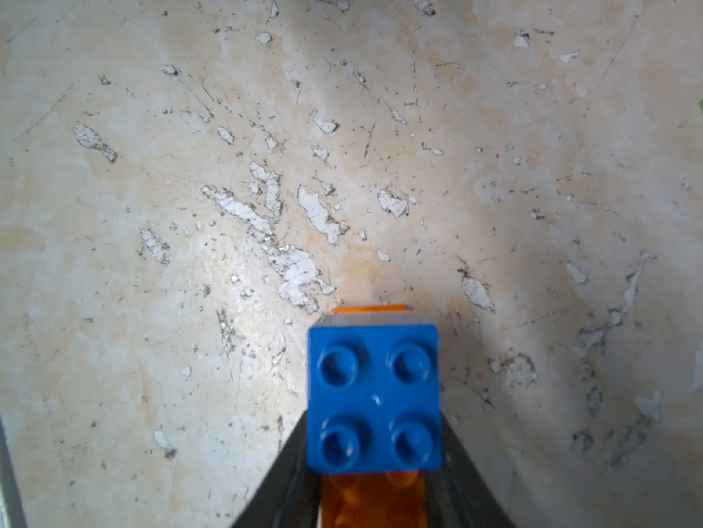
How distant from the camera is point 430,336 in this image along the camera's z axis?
0.226ft

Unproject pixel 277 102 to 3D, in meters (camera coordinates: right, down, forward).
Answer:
(-0.036, -0.075, 0.148)

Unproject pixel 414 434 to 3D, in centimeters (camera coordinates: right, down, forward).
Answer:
(1.4, 3.6, 6.7)

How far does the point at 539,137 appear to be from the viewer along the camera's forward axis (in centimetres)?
13.6

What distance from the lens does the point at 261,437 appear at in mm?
132

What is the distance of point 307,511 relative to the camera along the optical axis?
0.218ft

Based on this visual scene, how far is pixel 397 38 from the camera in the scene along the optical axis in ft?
0.481

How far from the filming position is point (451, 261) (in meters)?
0.134

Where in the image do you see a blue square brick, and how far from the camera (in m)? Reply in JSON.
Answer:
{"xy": [371, 397], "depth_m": 0.067}

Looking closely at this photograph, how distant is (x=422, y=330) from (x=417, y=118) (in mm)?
110

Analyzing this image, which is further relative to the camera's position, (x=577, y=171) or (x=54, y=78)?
(x=54, y=78)

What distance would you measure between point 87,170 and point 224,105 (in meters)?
0.075

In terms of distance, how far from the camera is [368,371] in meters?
0.067

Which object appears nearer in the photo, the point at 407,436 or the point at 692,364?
the point at 407,436

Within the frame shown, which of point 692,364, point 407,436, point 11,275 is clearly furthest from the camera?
point 11,275

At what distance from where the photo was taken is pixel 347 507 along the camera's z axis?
7.5cm

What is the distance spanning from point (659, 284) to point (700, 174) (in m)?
0.053

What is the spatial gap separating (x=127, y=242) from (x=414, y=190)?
0.456ft
